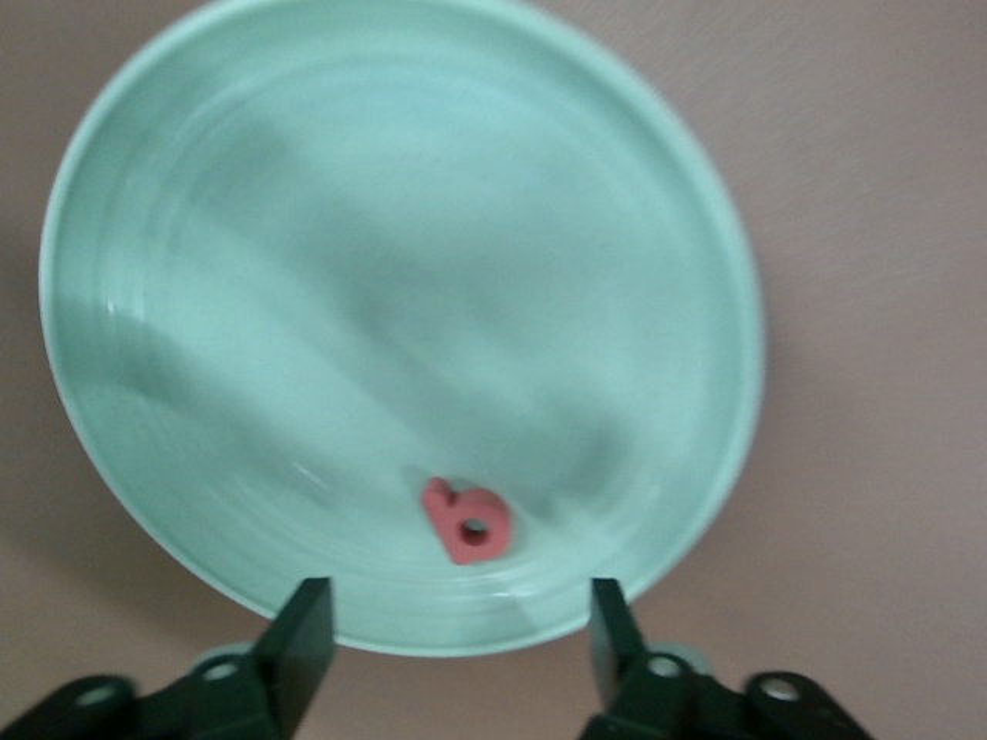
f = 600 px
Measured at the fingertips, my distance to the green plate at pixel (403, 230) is 4 inches.
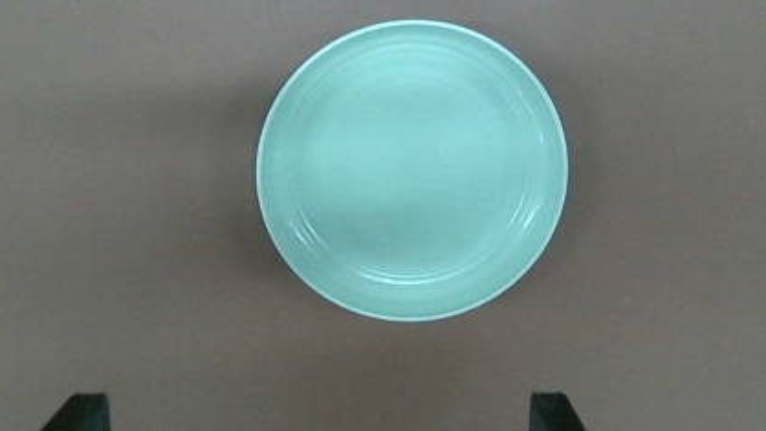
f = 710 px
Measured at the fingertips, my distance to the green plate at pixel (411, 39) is 12 inches.
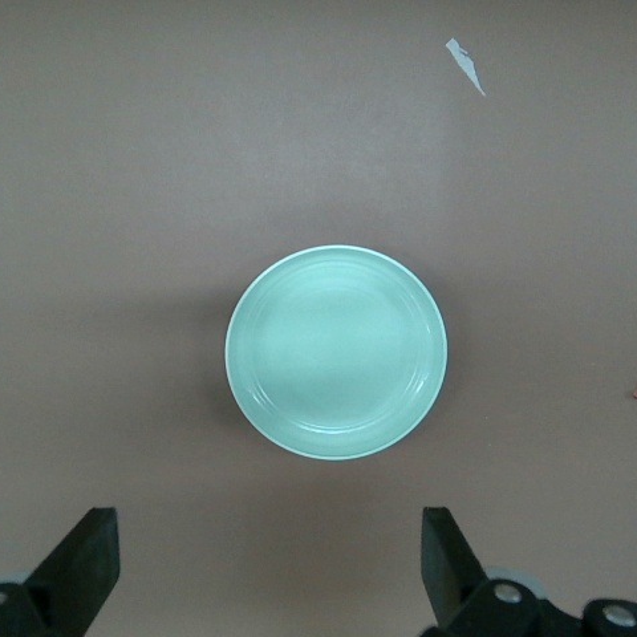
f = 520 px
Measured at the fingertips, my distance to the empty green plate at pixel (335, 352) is 13 inches.
